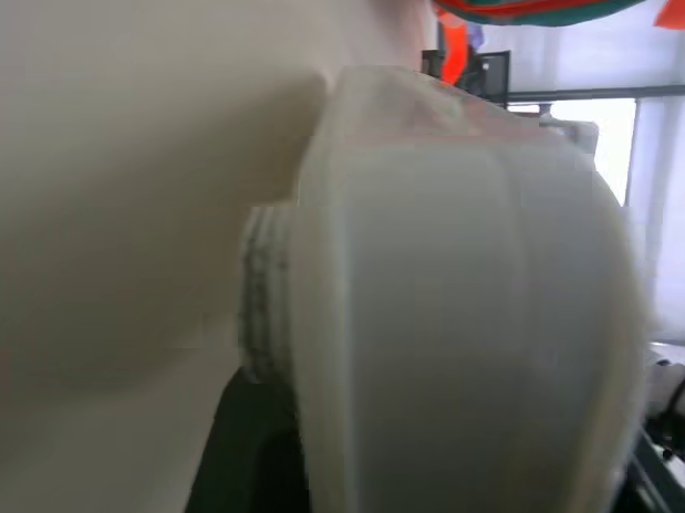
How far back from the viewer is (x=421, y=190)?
0.173 ft

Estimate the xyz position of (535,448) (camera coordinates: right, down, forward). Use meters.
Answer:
(0.025, 0.025, 0.055)

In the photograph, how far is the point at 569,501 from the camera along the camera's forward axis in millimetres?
58

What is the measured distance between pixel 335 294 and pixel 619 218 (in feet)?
0.130

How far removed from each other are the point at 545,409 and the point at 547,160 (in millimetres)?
32

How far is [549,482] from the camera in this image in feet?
0.190

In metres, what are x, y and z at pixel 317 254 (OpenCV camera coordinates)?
(-0.003, 0.000, 0.052)

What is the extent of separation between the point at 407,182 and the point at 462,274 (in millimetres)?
13

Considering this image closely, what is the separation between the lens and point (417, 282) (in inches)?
2.01

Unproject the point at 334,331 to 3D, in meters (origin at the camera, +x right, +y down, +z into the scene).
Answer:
(-0.001, 0.009, 0.052)

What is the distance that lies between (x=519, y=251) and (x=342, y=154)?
0.025 m

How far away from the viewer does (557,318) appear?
0.054 meters

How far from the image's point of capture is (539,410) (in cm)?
5.4

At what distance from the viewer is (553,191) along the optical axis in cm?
5.6

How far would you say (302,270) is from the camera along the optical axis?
0.054m

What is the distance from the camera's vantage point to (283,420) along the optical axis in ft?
0.211
